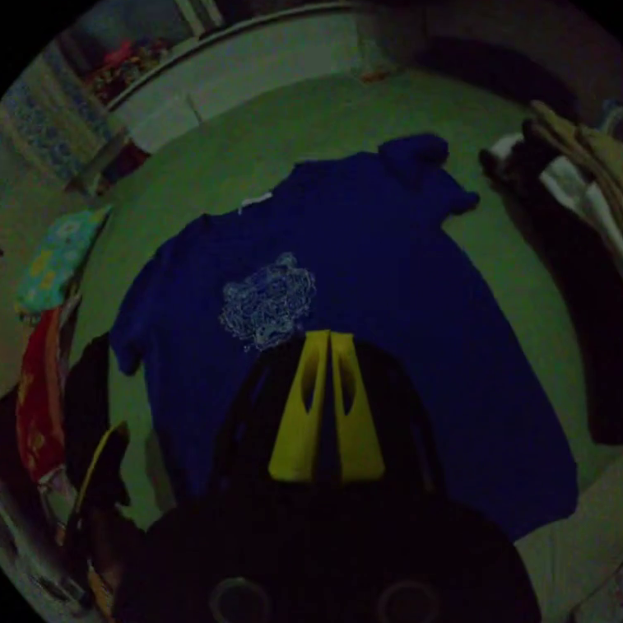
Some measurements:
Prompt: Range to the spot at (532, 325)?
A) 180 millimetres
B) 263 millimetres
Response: A)

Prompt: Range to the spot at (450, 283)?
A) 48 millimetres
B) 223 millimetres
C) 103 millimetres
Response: B)

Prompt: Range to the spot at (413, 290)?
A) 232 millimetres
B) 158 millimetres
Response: A)

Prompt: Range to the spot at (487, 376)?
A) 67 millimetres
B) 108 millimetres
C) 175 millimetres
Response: C)

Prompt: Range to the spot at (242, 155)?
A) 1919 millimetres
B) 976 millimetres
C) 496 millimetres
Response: C)

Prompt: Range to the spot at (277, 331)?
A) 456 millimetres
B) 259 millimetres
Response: B)

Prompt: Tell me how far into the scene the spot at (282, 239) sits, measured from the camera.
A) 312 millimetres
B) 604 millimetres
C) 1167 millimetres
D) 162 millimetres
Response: A)

